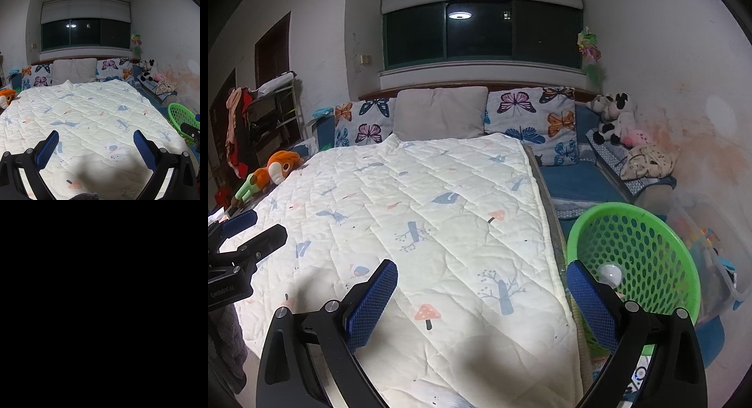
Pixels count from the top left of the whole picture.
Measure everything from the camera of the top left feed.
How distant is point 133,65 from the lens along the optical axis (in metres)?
1.385

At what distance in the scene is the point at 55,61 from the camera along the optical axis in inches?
44.11

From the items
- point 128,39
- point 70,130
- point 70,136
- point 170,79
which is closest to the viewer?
point 70,136

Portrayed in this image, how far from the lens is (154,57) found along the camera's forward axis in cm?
125.6

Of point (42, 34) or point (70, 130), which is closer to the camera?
point (70, 130)

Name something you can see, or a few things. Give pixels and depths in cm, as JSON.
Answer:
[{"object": "white quilt", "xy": [87, 117], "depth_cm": 32.8}, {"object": "grey pillow", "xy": [74, 70], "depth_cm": 112.5}]

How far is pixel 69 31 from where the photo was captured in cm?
160.0

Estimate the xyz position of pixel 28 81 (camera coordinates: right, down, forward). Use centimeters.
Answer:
(-96.9, -26.6, 100.1)

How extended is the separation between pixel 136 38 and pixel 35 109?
165.2 cm

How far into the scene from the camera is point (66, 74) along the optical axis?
3.652 feet

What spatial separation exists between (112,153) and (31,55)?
1.918 meters

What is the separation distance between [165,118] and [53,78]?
1250 millimetres

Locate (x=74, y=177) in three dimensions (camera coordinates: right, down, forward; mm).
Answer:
(-53, 163, 143)

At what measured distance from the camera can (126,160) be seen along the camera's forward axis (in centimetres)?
18.5

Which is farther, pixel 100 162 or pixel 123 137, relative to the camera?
pixel 123 137

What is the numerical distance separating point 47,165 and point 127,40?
2473 mm

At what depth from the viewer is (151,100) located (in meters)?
1.092

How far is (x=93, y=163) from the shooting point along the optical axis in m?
0.181
